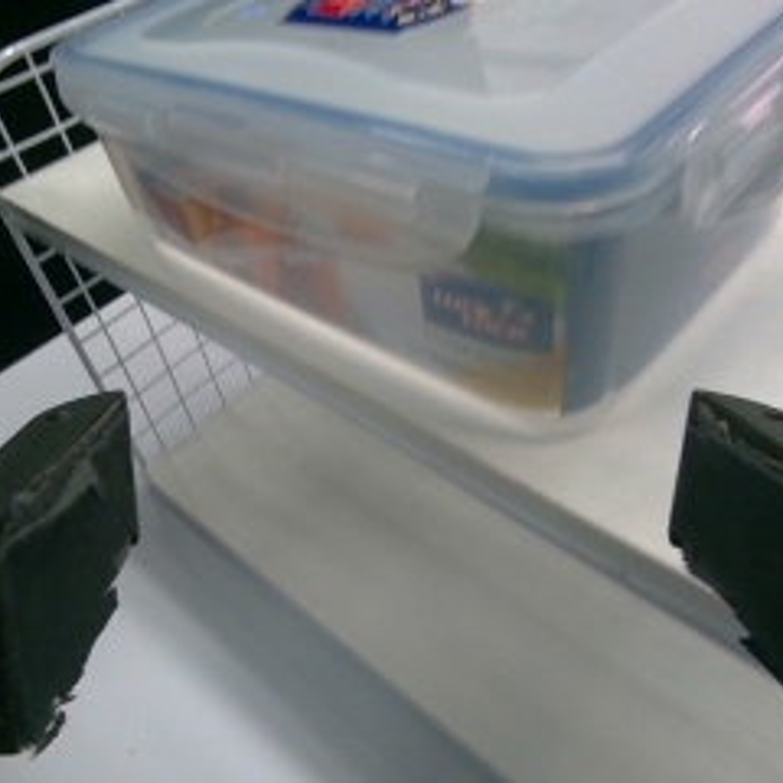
Q1. Length of the container label at pixel (497, 318) (longest side)? Round it. Answer in a sentence.
A1. Tip to tip, the container label at pixel (497, 318) measures about 3 cm.

Q2. Estimate the real-world distance between the container label at pixel (497, 318) and the box at pixel (481, 177). Round it. Answer in a sentence.
A2. In the real scene, the container label at pixel (497, 318) and the box at pixel (481, 177) are separated by 3 cm, point to point.

Q3. Need the closer of the box and the container label at pixel (497, 318) to the camera. Answer in a sentence.
A3. Between the box and the container label at pixel (497, 318), the lens is nearest to the box.

